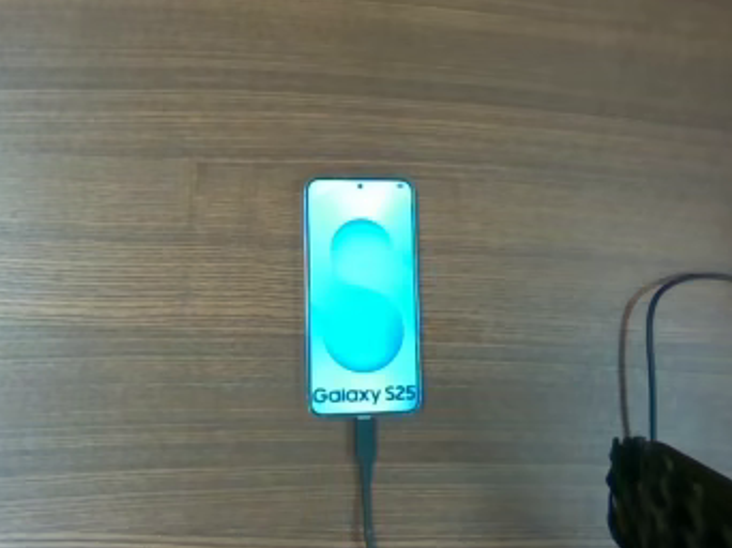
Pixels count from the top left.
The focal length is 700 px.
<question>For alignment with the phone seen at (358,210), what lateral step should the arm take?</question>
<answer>Something like 0.036m right.</answer>
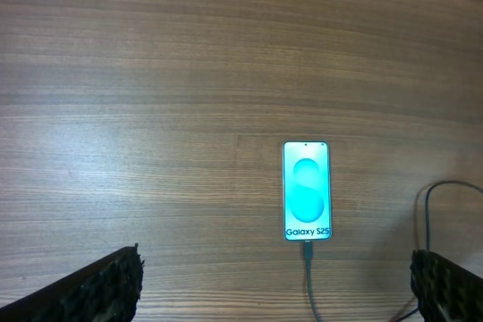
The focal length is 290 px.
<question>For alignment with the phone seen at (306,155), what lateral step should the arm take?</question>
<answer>Something like 0.036m right.</answer>
